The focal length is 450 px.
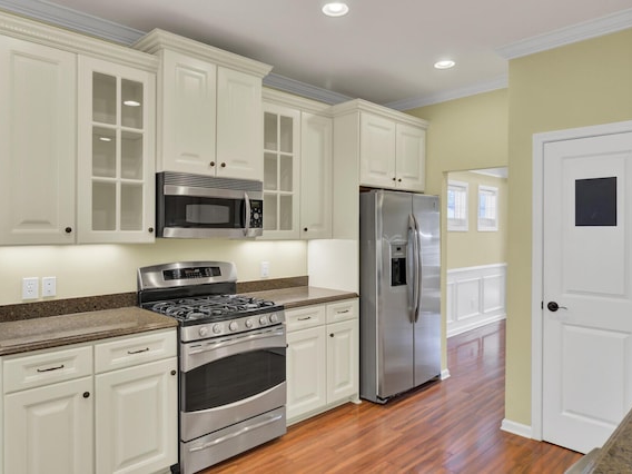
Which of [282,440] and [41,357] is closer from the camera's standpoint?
[41,357]

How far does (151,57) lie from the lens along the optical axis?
275cm

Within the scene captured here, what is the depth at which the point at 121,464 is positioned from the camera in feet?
7.85

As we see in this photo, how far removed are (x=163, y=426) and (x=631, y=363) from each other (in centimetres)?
282

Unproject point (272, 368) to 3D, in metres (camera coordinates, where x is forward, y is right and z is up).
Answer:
(3.04, -0.30, -0.90)

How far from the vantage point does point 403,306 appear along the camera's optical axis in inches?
152

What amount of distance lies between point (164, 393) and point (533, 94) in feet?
10.2

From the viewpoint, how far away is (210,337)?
8.75 feet

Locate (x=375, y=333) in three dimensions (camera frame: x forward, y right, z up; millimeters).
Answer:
(3708, 493, -797)

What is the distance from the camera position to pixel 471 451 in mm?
2962

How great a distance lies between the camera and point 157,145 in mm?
2784

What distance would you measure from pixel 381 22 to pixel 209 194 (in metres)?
1.55

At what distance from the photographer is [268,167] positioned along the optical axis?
3.53 meters

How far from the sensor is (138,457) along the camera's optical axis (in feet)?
8.04

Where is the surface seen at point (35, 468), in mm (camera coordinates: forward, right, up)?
(2119, -1327, -1096)

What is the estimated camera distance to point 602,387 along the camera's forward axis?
9.36 ft

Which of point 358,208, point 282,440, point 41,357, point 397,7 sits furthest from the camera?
point 358,208

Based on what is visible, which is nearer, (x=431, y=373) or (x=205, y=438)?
(x=205, y=438)

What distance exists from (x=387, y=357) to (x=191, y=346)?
5.91 feet

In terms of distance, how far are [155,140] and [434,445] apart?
272cm

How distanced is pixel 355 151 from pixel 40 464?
2.91 m

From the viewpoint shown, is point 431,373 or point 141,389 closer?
point 141,389

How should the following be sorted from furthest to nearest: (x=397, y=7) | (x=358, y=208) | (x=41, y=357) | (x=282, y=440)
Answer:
1. (x=358, y=208)
2. (x=282, y=440)
3. (x=397, y=7)
4. (x=41, y=357)
